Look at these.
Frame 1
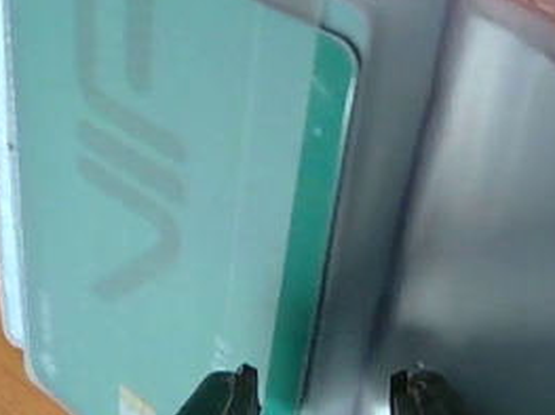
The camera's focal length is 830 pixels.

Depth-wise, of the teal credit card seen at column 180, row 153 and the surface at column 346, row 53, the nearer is the surface at column 346, row 53.
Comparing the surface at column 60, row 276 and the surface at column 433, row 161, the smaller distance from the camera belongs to the surface at column 433, row 161.
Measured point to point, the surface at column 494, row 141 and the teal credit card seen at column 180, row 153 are 3.8 cm apart.
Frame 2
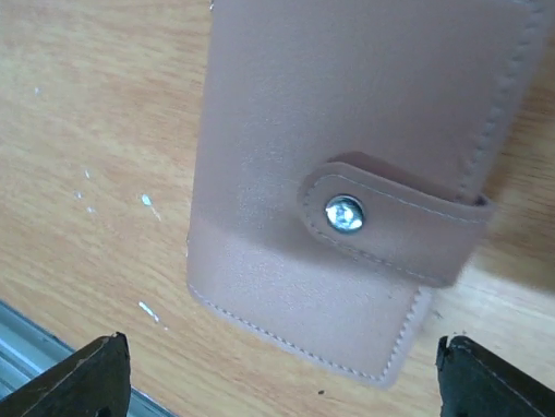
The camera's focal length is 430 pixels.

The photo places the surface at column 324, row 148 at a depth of 10.1 cm.
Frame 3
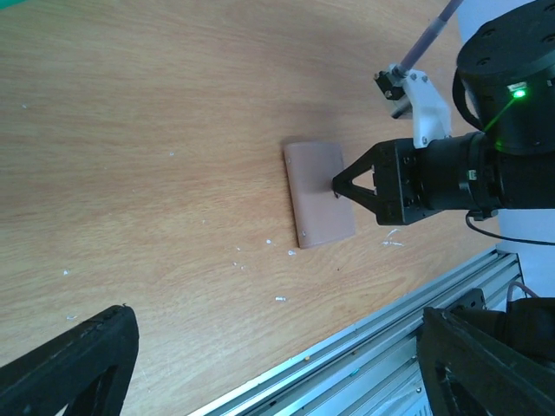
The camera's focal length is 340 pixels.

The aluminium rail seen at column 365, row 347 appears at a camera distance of 38.5 cm.
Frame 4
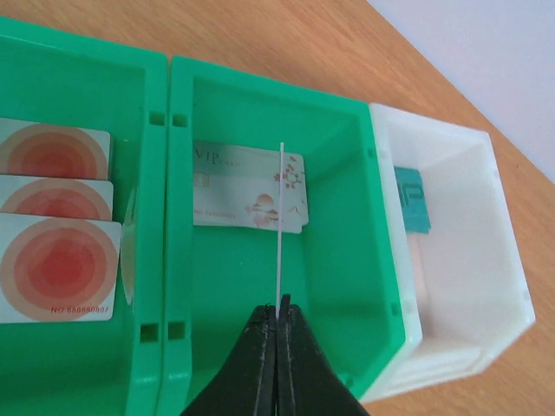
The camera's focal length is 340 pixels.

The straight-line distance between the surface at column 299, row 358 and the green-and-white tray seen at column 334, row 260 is 15.8 cm.
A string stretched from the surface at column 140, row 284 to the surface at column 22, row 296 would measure 8.8 cm.
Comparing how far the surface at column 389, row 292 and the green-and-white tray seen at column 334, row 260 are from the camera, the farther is the green-and-white tray seen at column 334, row 260.
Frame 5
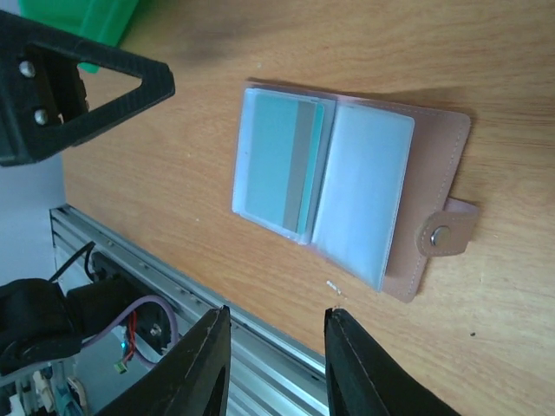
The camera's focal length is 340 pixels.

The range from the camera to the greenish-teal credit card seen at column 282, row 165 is 22.7 cm.
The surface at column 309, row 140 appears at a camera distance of 21.1 cm.
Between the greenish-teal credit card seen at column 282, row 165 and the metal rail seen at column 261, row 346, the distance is 16.9 cm.
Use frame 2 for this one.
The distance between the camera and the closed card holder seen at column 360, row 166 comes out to 9.7 cm.
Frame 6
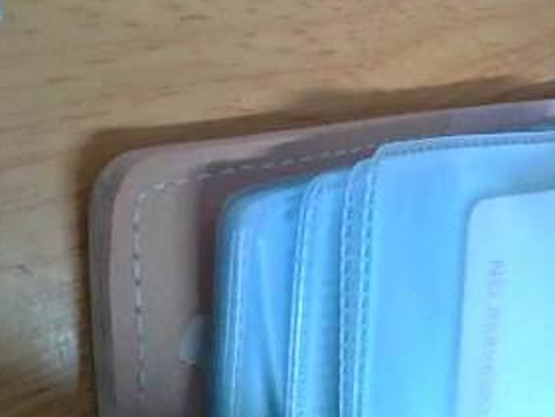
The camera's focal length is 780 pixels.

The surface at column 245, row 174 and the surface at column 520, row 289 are 5.2 cm apart.
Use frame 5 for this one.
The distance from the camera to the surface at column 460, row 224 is 15.0 cm.
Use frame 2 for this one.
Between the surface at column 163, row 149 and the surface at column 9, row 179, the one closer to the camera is the surface at column 163, row 149.
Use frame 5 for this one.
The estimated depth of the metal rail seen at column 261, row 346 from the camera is 30.0 cm.
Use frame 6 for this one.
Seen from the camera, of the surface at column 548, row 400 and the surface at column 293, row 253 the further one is the surface at column 548, row 400.
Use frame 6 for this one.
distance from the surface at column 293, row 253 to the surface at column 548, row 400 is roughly 6.3 cm
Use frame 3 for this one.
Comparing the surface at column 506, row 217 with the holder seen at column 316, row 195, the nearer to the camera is the holder seen at column 316, row 195.
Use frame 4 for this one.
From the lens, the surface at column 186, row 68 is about 15.9 cm away.
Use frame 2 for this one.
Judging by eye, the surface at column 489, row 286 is 11.4 cm from the camera.
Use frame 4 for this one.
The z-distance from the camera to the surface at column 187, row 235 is 13.9 cm.
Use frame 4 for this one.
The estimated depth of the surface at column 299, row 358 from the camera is 6.4 cm.
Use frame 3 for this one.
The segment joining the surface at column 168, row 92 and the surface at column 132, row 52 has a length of 3.9 cm.
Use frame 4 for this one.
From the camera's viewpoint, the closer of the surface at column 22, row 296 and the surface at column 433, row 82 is the surface at column 22, row 296.
